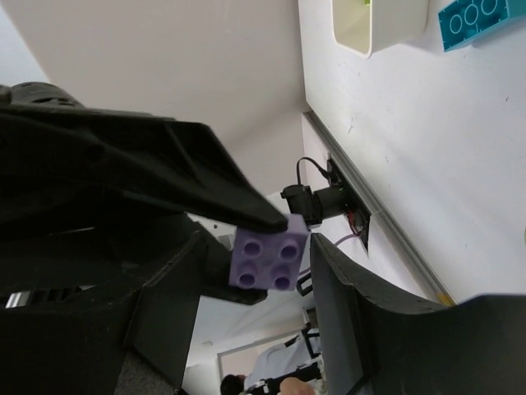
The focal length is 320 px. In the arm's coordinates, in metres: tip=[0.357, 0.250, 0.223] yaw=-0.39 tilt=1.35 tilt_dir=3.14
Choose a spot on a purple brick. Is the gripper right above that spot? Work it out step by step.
Purple brick: pixel (265, 259)
Where the gripper would land: (257, 236)
Error right in the picture ≈ 0.012 m
Error up in the picture ≈ 0.006 m (measured in the arm's xy plane; from this camera angle, the point appears below the landing spot)
Picture right, in the arm's axes = (cos(yaw), sin(yaw)) = (cos(-0.39), sin(-0.39)) = (0.925, -0.380)
Picture up, in the arm's axes = (-sin(yaw), cos(yaw)) = (0.380, 0.925)
Move = error right × picture right + error up × picture up = 0.012 × (0.925, -0.380) + 0.006 × (0.380, 0.925) = (0.013, 0.001) m
Target = tip + move = (0.357, 0.250) + (0.013, 0.001) = (0.370, 0.251) m
Distance to move = √(0.013² + 0.001²) = 0.013 m
Lined up (within 0.02 m)? 0.013 < 0.02, so yes
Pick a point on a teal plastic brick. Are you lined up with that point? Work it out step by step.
Teal plastic brick: pixel (466, 20)
Where the gripper would land: (257, 236)
Error right in the picture ≈ -0.126 m (measured in the arm's xy plane; from this camera angle, the point appears right of the landing spot)
Error up in the picture ≈ -0.031 m (measured in the arm's xy plane; from this camera angle, the point appears above the landing spot)
Picture right, in the arm's axes = (cos(yaw), sin(yaw)) = (cos(-0.39), sin(-0.39)) = (0.925, -0.380)
Picture up, in the arm's axes = (-sin(yaw), cos(yaw)) = (0.380, 0.925)
Move = error right × picture right + error up × picture up = -0.126 × (0.925, -0.380) + (-0.031) × (0.380, 0.925) = (-0.128, 0.019) m
Target = tip + move = (0.357, 0.250) + (-0.128, 0.019) = (0.229, 0.269) m
Distance to move = √((-0.128)² + 0.019²) = 0.129 m
Lined up (within 0.02 m)? 0.129 ≥ 0.02, so no
